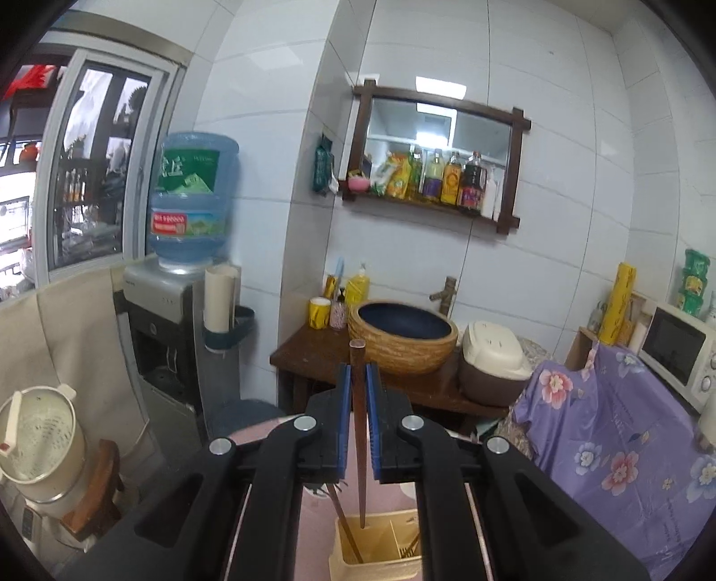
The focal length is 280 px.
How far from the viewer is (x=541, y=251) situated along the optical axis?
1007 mm

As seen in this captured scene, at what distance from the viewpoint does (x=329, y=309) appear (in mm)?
1116

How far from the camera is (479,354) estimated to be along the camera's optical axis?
2.351 ft

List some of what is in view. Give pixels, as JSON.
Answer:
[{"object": "brown chopstick", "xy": [358, 429]}]

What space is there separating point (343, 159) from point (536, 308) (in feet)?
3.61

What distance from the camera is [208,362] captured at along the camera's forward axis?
30.35 inches

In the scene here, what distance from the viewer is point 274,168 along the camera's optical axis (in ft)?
2.48

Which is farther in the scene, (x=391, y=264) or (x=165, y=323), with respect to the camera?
(x=391, y=264)

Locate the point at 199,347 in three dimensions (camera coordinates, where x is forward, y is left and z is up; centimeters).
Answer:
(71.5, 47.7, -14.2)

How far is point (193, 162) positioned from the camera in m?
0.57

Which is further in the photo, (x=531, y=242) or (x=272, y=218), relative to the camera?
(x=531, y=242)

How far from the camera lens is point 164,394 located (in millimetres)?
735

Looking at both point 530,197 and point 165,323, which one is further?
point 530,197

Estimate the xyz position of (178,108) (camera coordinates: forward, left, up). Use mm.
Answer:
(657, 667, 710)

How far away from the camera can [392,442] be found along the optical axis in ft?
0.24

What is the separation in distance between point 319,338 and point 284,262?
1.098ft

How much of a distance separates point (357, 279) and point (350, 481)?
0.82 m

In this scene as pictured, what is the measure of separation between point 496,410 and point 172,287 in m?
1.01
